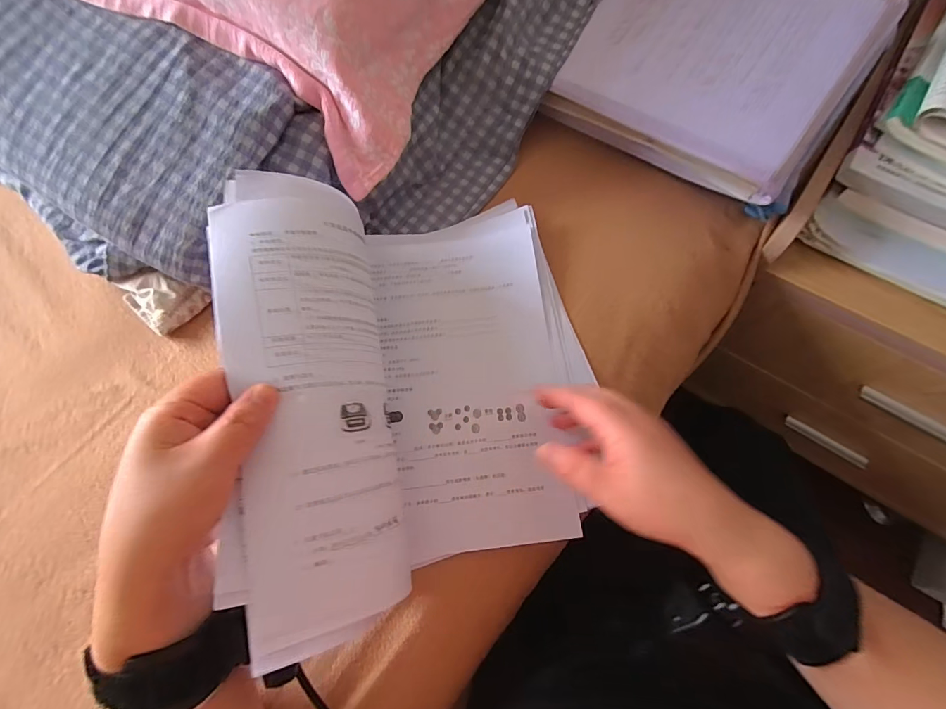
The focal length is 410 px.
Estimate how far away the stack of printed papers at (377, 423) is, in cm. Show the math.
Edges: (261, 172), (261, 675)
Physical size ~ 37.0 cm
Apparent size = 675 - 172 = 503 px
Depth = focal length * physical size / apparent size = 410 * 37.0 / 503 = 30.2 cm
